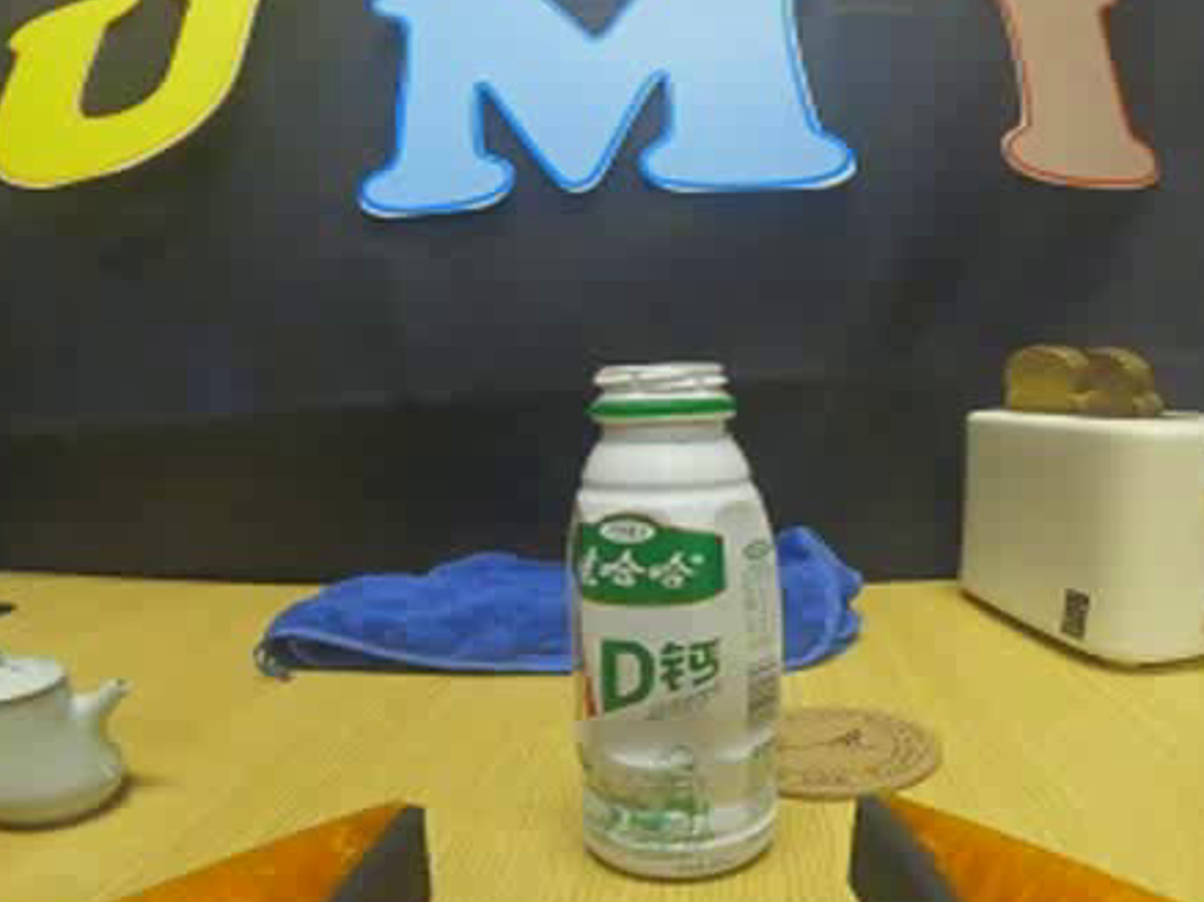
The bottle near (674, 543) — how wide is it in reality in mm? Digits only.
61
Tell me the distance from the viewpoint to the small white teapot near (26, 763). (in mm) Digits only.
252
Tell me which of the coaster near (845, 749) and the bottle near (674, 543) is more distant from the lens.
coaster
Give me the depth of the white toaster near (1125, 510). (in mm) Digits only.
375
